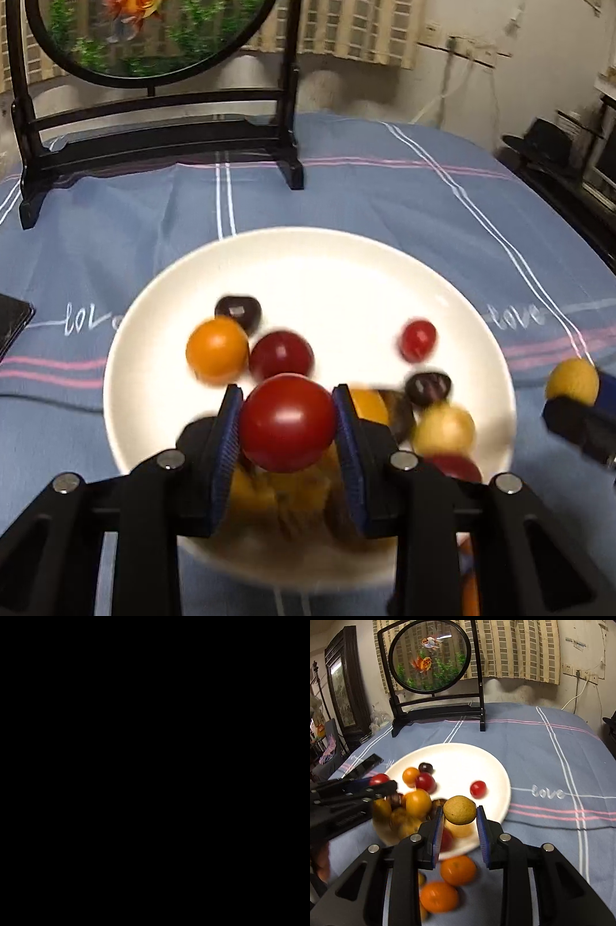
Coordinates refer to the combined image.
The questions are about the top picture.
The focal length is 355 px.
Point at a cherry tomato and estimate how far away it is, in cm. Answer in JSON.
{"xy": [419, 339], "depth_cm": 22.4}
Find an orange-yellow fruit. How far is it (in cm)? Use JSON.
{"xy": [216, 350], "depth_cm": 19.6}
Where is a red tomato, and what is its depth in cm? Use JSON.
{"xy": [288, 421], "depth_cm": 9.9}
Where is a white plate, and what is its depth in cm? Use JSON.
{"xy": [343, 260], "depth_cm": 28.6}
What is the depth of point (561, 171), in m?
0.87
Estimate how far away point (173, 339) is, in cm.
23.1
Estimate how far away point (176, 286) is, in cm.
24.3
